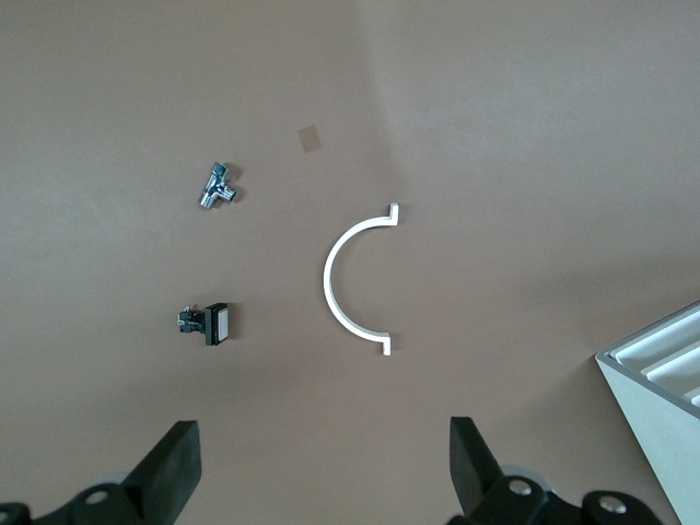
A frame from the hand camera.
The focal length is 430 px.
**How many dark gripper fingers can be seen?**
Two dark gripper fingers can be seen.

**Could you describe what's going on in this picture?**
A few small items, including a shiny metal fitting and a curved white piece, are spread out on a plain beige-grey surface. Dark gripper fingers reach in from the bottom edge, and part of a pale container with divided sections shows at the right.

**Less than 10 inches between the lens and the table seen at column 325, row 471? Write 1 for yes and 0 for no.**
0

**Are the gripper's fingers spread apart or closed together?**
They are spread apart.

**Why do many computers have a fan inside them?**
The fan moves air through the computer to keep its parts from overheating.

